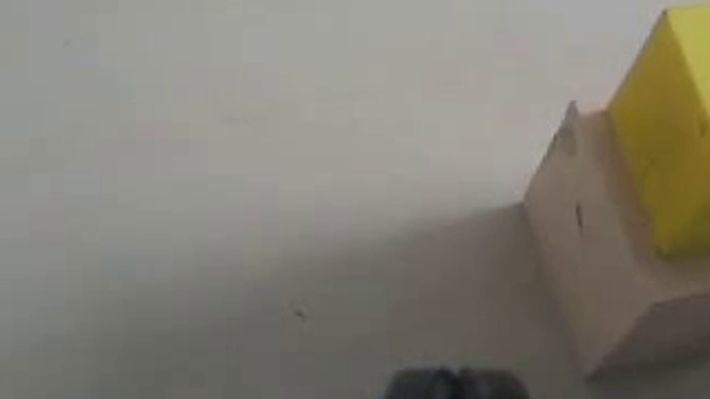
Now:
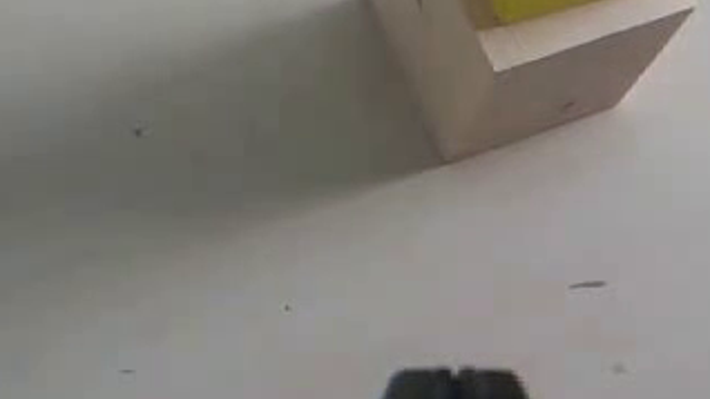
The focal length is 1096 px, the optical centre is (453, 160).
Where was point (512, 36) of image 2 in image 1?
[669, 268]
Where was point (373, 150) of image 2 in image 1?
[516, 357]
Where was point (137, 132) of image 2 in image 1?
[297, 313]
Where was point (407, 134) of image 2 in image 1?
[549, 346]
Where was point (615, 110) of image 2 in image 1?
out of view
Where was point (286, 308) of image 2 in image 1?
out of view
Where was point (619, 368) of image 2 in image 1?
out of view
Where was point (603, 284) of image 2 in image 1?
out of view
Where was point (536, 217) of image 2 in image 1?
out of view
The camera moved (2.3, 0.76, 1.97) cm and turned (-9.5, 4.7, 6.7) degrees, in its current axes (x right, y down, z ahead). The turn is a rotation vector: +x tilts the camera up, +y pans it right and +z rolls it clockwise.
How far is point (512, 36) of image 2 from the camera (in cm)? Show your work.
In image 1: (669, 268)
Lens distortion: small
With the camera's turn undone = (669, 268) rotated by (9.5, -4.7, -6.7) degrees = (577, 66)
Shift in x = 577 - 512 = 65 px
Pixels from centre = 577 - 453 = 124 px
Depth = (focal length * move right - pixels from centre * move ahead) / shift = (1096 * 2.3 - 124 * 1.97) / 65 = (2520.8 - 244.28) / 65 = 2276.52 / 65 = 35.0 cm
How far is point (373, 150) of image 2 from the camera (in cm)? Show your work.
In image 1: (516, 357)
Lens distortion: small
With the camera's turn undone = (516, 357) rotated by (9.5, -4.7, -6.7) degrees = (437, 170)
Shift in x = 437 - 373 = 64 px
Pixels from centre = 437 - 453 = -16 px
Depth = (focal length * move right - pixels from centre * move ahead) / shift = (1096 * 2.3 - (-16) * 1.97) / 64 = (2520.8 - (-31.52)) / 64 = 2552.32 / 64 = 39.9 cm
